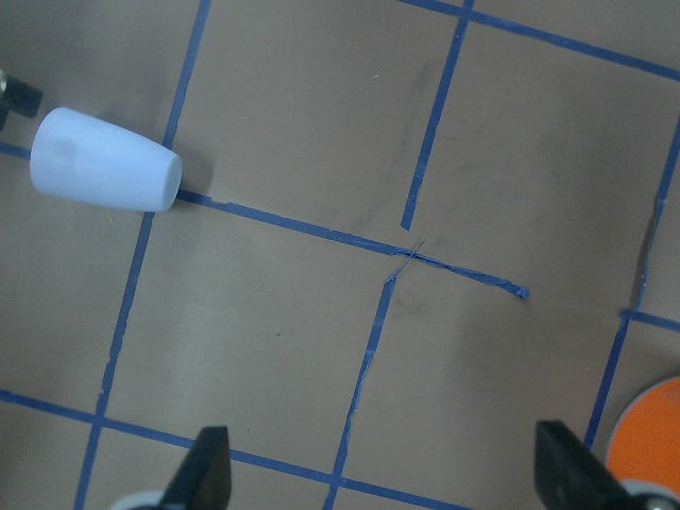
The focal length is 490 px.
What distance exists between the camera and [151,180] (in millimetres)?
422

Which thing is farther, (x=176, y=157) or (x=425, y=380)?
(x=425, y=380)

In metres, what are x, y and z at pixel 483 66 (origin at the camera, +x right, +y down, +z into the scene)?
(0.137, -0.182, 0.473)

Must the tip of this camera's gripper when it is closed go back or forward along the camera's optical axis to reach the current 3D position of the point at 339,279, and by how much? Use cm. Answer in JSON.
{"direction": "forward", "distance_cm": 32.5}

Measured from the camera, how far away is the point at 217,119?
18.72 inches

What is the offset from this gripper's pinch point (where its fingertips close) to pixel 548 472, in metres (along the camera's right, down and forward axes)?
(0.045, 0.002, -0.024)

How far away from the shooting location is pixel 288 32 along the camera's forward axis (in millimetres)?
470

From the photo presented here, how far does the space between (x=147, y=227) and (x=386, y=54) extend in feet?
0.937

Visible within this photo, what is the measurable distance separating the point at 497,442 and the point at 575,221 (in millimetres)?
233

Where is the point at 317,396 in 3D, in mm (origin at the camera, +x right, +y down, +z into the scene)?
(-24, 140, 493)

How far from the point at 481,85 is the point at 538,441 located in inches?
15.91

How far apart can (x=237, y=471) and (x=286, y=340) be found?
143 mm

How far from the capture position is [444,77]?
47.3 cm

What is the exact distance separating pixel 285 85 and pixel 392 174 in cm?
13.4

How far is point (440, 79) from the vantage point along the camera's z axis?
473mm

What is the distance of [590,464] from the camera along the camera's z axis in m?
0.118

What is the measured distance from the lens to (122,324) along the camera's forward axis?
0.488 metres

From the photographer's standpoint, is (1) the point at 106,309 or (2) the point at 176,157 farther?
(1) the point at 106,309

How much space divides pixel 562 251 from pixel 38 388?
0.538 m

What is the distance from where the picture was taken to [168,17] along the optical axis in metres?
0.470

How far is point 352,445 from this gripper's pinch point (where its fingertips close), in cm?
36.1

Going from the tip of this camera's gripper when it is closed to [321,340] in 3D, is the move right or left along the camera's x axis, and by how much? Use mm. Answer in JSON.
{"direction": "left", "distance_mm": 32}

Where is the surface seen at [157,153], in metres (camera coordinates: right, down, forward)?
(-0.158, -0.088, 0.423)

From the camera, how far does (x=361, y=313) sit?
48.7 centimetres
